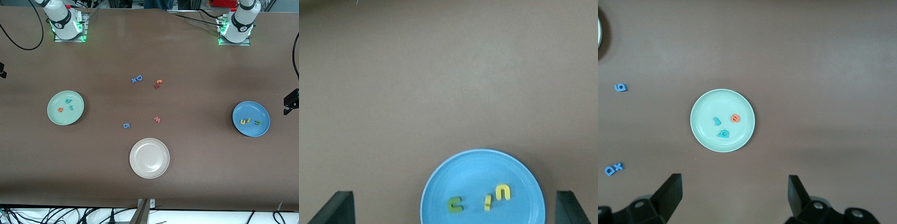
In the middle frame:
claw tip to the smaller yellow letter located at <488, 205> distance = 41.4 cm
